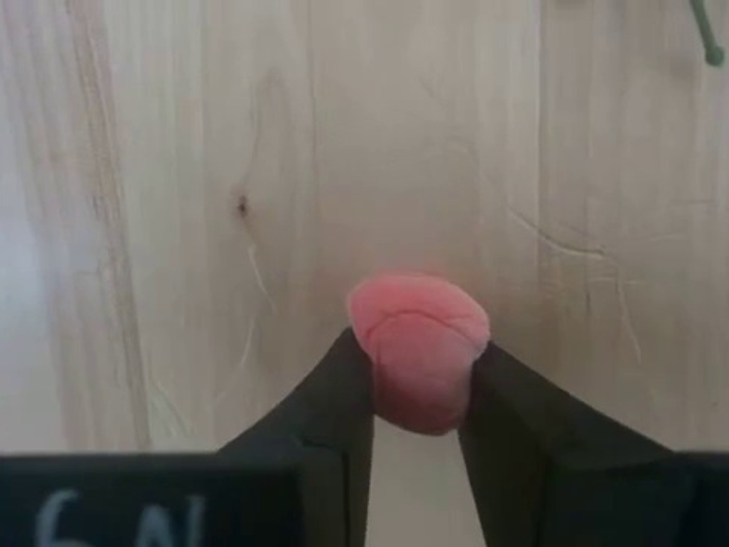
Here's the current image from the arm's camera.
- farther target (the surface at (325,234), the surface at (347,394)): the surface at (325,234)
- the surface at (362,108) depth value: 9.1 centimetres
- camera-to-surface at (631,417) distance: 9.4 centimetres
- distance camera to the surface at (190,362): 10.5 centimetres
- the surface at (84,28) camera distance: 9.5 centimetres
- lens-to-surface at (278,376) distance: 10.3 centimetres
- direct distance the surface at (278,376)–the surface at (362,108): 5.6 centimetres
